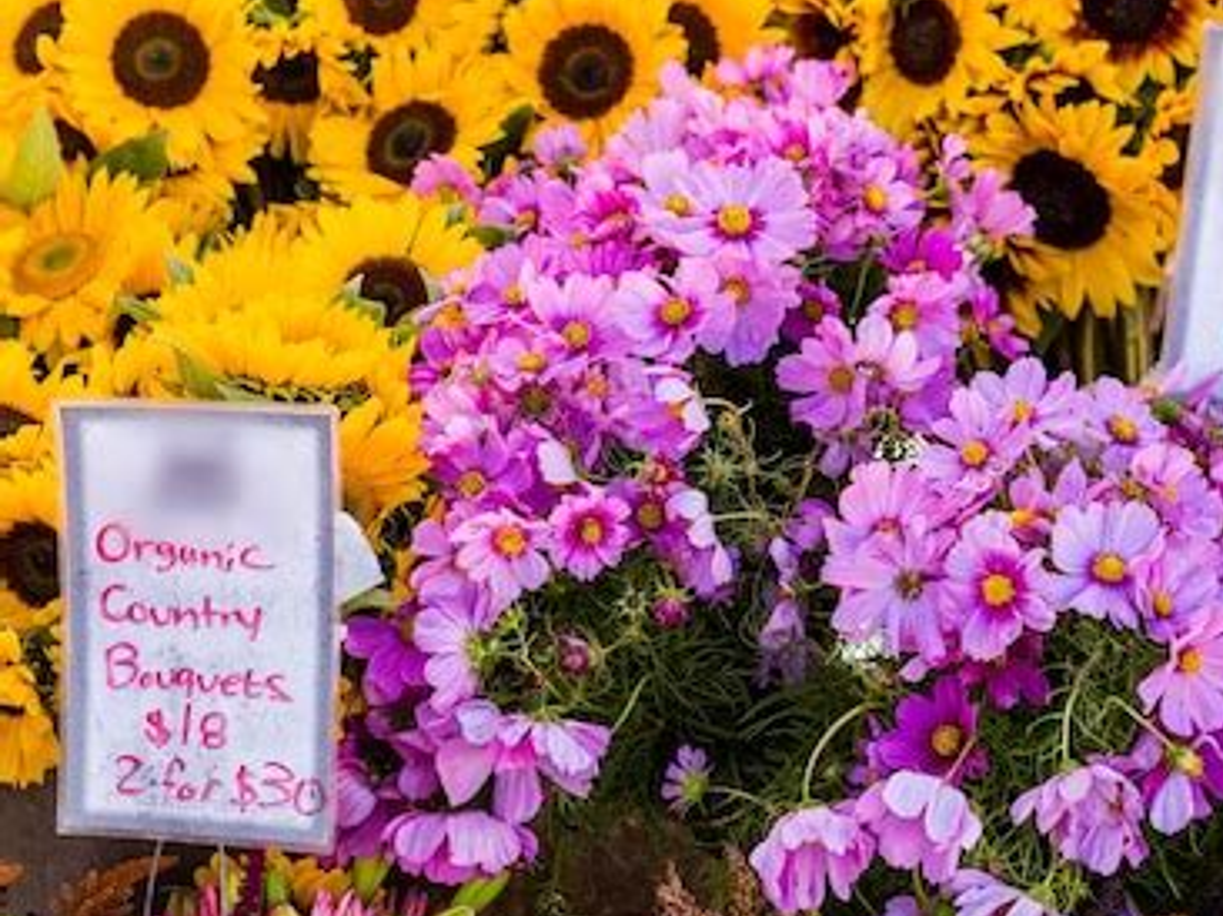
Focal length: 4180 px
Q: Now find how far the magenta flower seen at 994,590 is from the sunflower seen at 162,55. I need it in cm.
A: ~84.6 centimetres.
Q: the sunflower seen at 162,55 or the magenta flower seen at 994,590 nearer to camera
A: The magenta flower.
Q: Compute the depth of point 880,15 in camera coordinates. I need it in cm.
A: ~251.5 centimetres.
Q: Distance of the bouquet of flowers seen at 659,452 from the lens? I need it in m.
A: ~1.948 metres.
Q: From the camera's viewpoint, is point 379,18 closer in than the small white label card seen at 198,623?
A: No.
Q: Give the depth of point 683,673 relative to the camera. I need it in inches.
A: ~78.6 inches.
